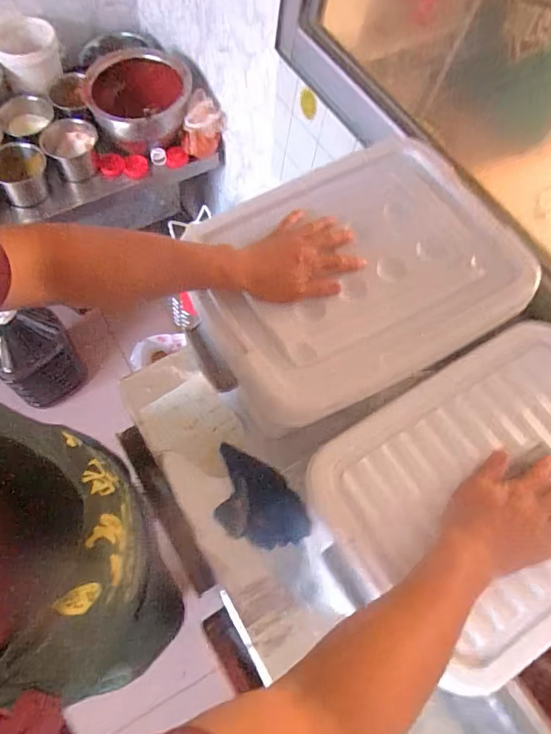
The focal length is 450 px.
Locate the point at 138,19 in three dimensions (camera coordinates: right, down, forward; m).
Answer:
(-0.452, -1.109, 1.412)

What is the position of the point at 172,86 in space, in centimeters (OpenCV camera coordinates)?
(-29.5, -76.6, 121.7)

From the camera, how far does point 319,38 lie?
867mm

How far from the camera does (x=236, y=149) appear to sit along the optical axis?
4.281 ft

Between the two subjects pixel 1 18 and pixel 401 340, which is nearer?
pixel 401 340

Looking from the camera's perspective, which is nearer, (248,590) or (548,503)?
(548,503)

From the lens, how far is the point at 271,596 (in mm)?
656

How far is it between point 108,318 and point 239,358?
1167mm

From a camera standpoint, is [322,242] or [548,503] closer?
[548,503]

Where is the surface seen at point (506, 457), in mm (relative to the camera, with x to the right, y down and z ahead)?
(257, 105, 555)

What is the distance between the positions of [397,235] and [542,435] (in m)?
0.309

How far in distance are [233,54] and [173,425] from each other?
2.892ft

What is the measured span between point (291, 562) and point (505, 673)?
292 millimetres

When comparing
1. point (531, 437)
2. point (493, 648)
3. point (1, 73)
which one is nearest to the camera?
point (493, 648)

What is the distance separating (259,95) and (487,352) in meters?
0.877

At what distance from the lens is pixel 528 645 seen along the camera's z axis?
475mm

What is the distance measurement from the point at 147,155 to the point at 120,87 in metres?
0.235

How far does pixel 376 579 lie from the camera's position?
49.0cm

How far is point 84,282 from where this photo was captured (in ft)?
1.533

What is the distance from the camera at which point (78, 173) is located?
1.219 m

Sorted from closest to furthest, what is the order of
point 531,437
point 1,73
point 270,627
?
point 531,437 < point 270,627 < point 1,73

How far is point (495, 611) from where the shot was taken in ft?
1.593

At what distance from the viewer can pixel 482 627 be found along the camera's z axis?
479 millimetres
